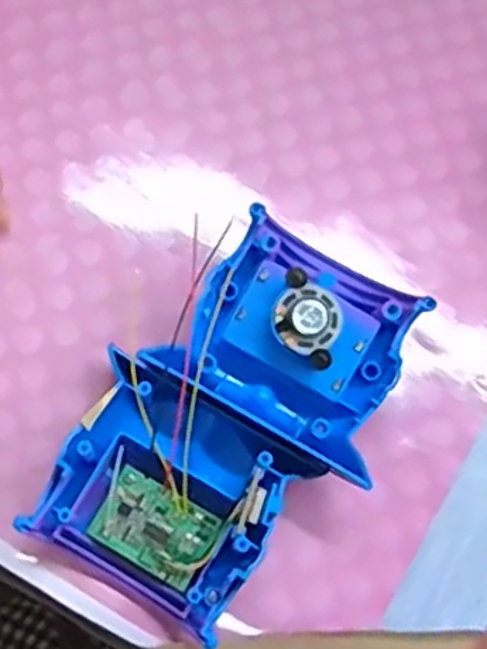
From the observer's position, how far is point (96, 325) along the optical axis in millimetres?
362

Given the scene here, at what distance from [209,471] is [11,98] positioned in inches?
7.84

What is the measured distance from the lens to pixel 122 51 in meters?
0.400

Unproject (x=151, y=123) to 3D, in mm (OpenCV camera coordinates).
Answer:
(-44, -94, 394)

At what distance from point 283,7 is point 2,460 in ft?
0.829

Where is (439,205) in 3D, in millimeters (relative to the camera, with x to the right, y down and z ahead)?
(88, -54, 393)

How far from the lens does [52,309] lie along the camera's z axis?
0.361 metres

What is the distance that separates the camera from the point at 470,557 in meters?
0.349

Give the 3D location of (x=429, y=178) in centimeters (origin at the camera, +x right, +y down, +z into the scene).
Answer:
(8.4, -6.7, 39.5)

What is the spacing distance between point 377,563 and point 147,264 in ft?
0.512

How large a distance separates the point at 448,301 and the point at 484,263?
0.025 metres

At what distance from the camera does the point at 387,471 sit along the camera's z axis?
13.98 inches

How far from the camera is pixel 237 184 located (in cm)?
38.7

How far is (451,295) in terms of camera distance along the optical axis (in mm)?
382

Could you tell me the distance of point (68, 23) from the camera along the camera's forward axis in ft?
1.321

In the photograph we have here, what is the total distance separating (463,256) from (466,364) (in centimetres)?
5.0

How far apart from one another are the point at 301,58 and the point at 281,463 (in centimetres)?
19.6

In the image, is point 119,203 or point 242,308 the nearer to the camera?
point 242,308

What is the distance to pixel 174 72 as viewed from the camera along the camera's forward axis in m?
0.402

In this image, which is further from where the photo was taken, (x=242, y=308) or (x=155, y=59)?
(x=155, y=59)
